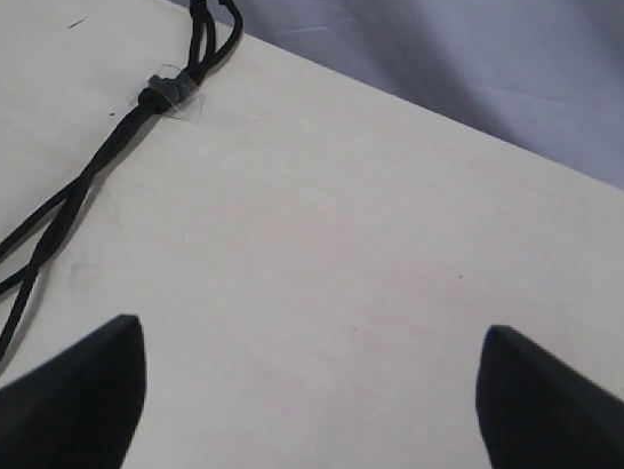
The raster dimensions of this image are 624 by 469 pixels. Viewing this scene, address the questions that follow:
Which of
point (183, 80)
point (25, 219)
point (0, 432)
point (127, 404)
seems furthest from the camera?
point (183, 80)

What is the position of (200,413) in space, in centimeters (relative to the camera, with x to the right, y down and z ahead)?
(-6.6, 10.6, 33.6)

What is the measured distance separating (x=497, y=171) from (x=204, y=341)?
280 millimetres

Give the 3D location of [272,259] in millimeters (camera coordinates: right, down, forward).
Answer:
(-28, 17, 397)

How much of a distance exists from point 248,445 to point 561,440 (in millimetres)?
276

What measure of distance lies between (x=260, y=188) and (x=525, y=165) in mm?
229

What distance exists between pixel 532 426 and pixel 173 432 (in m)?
0.28

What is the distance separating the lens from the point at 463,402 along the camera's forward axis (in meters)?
0.12

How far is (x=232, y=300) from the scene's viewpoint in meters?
0.38

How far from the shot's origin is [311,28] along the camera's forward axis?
2.616 feet

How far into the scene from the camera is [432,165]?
467mm

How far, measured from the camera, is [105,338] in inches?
4.03

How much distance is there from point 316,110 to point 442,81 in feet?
1.22

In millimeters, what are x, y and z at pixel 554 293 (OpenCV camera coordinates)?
(177, 43, 421)

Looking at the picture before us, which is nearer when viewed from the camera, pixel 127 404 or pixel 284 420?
pixel 127 404

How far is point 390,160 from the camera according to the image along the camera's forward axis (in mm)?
462

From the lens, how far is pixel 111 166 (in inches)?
16.37

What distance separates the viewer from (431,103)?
0.81m

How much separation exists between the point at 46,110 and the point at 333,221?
9.38 inches

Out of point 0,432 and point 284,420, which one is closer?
point 0,432

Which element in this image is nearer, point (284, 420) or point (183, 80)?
point (284, 420)

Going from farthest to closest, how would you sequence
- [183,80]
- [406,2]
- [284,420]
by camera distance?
1. [406,2]
2. [183,80]
3. [284,420]

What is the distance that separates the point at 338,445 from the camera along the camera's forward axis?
0.34 meters
